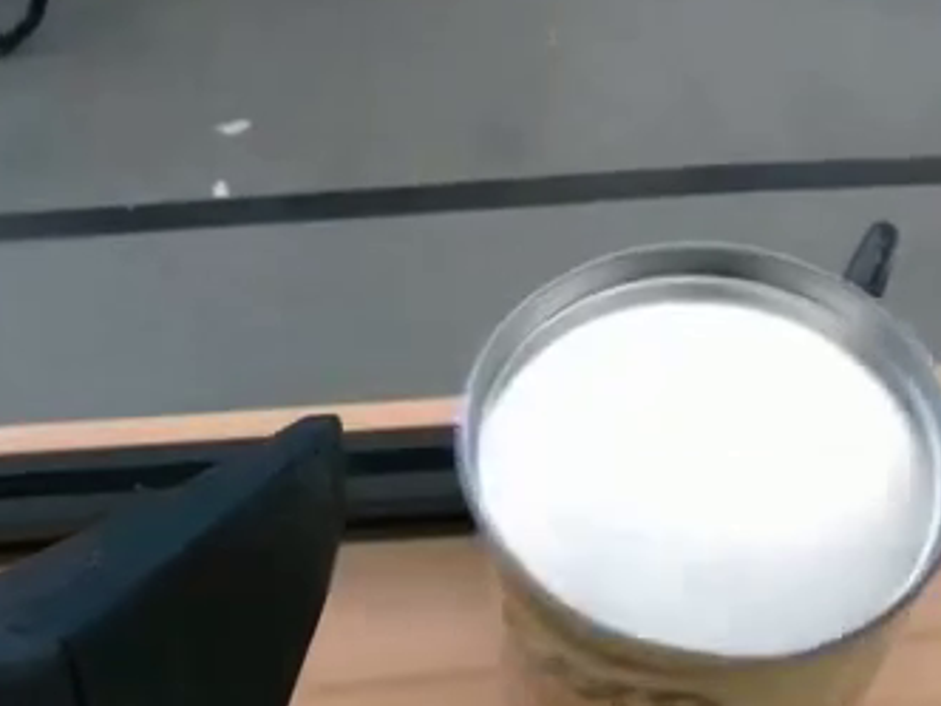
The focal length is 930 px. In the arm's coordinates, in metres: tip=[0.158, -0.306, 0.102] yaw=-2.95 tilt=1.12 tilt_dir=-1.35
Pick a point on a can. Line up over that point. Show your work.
Can: pixel (710, 483)
Going straight down, the gripper lands at: (673, 523)
Offset right in the image ~ 0.005 m
Offset up in the image ~ 0.006 m
Image right, in the arm's axes = (cos(yaw), sin(yaw)) = (cos(-2.95), sin(-2.95)) = (-0.982, -0.190)
Image up, in the arm's axes = (-sin(yaw), cos(yaw)) = (0.190, -0.982)
Move = offset right * image right + offset up * image up = 0.005 * (-0.982, -0.190) + 0.006 * (0.190, -0.982) = (-0.004, -0.007) m
Goal = tip + move = (0.158, -0.306) + (-0.004, -0.007) = (0.154, -0.313) m
Distance to move = sqrt((-0.004)**2 + (-0.007)**2) = 0.008 m
Lined up before moving (within 0.02 m)? 0.008 < 0.02, so yes
